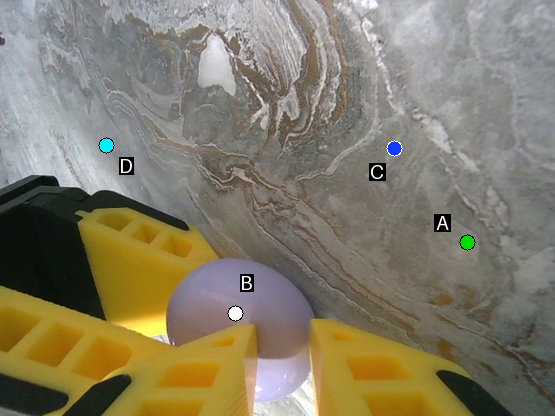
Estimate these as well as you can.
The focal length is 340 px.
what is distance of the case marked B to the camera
approx. 9.5 centimetres
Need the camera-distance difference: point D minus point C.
approx. 12.4 centimetres
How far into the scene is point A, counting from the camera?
approx. 7.0 centimetres
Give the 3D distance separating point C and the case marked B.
approx. 6.0 centimetres
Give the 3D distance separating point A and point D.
approx. 19.8 centimetres
